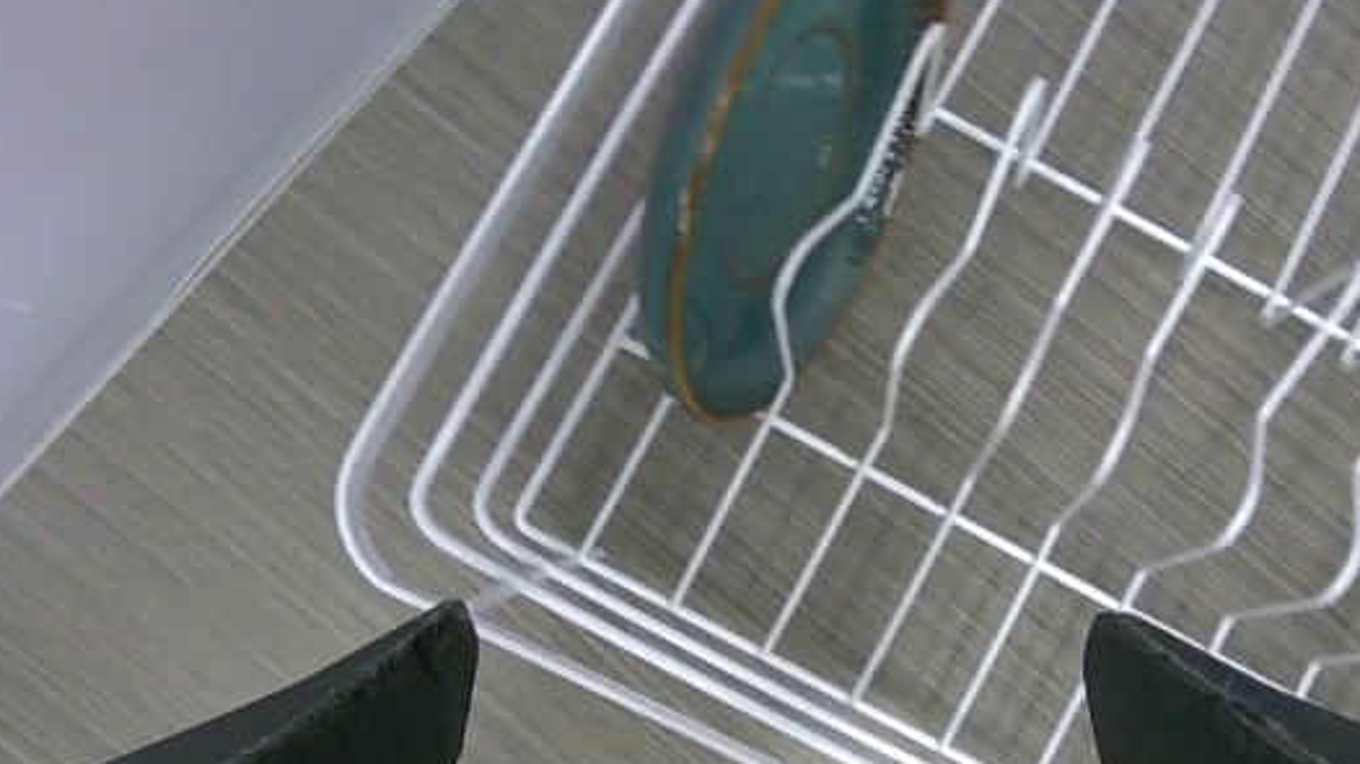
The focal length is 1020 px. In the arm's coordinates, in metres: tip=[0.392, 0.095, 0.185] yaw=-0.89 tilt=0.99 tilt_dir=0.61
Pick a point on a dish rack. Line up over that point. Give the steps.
Dish rack: at (1234, 343)
Where the gripper would land: (740, 630)
Offset right in the picture ≈ 0.162 m
Offset up in the picture ≈ 0.093 m
Picture right, in the arm's axes = (cos(yaw), sin(yaw)) = (cos(-0.89), sin(-0.89)) = (0.629, -0.777)
Picture up, in the arm's axes = (-sin(yaw), cos(yaw)) = (0.777, 0.629)
Move = offset right × picture right + offset up × picture up = 0.162 × (0.629, -0.777) + 0.093 × (0.777, 0.629) = (0.174, -0.067) m
Goal = tip + move = (0.392, 0.095) + (0.174, -0.067) = (0.566, 0.028) m
Distance to move = √(0.174² + (-0.067)²) = 0.186 m
Lined up before moving (within 0.02 m)? 0.186 ≥ 0.02, so no
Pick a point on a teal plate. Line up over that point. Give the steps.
Teal plate: at (796, 66)
Where the gripper would land: (740, 630)
Offset right in the picture ≈ 0.008 m
Offset up in the picture ≈ 0.132 m
Picture right, in the arm's axes = (cos(yaw), sin(yaw)) = (cos(-0.89), sin(-0.89)) = (0.629, -0.777)
Picture up, in the arm's axes = (-sin(yaw), cos(yaw)) = (0.777, 0.629)
Move = offset right × picture right + offset up × picture up = 0.008 × (0.629, -0.777) + 0.132 × (0.777, 0.629) = (0.108, 0.077) m
Goal = tip + move = (0.392, 0.095) + (0.108, 0.077) = (0.500, 0.172) m
Distance to move = √(0.108² + 0.077²) = 0.133 m
Lined up before moving (within 0.02 m)? 0.133 ≥ 0.02, so no
